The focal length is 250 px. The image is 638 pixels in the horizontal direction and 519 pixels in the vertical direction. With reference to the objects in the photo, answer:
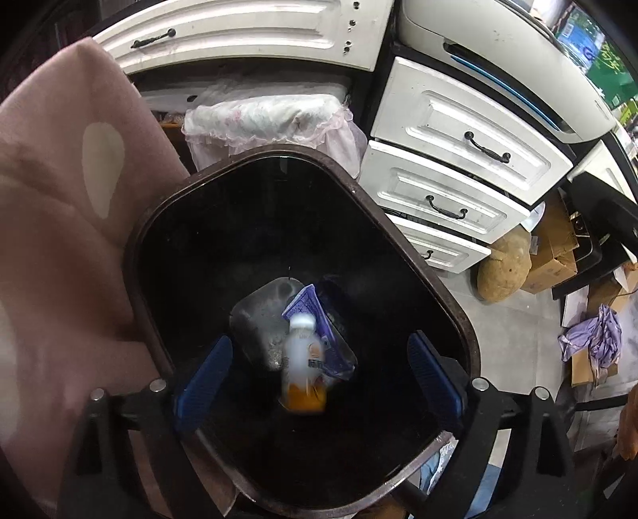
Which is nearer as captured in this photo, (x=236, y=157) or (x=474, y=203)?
(x=236, y=157)

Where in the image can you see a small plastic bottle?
[304, 361]

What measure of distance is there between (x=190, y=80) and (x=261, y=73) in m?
0.214

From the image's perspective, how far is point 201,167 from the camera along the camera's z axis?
0.481 metres

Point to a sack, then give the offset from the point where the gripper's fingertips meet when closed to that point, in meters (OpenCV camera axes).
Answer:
[507,268], offset (0.606, -0.034, 0.496)

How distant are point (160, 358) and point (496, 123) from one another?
54.2 cm

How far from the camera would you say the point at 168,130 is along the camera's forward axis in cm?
44.0

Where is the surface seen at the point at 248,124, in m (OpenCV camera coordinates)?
(-0.129, -0.258, 0.376)

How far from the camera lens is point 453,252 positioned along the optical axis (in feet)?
2.020

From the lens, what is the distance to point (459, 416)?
5.8 centimetres

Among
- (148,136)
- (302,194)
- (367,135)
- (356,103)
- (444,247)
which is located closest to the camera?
(148,136)

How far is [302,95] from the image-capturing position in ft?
1.155

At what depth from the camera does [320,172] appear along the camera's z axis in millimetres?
217

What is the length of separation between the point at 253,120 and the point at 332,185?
0.274 meters

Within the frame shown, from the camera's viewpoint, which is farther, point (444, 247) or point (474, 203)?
point (444, 247)

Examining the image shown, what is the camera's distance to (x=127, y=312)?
133mm

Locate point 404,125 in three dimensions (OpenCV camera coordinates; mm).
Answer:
(149, -250, 362)

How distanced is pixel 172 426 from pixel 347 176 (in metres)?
0.213

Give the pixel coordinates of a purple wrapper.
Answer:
[309,306]

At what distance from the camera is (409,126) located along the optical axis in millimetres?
360
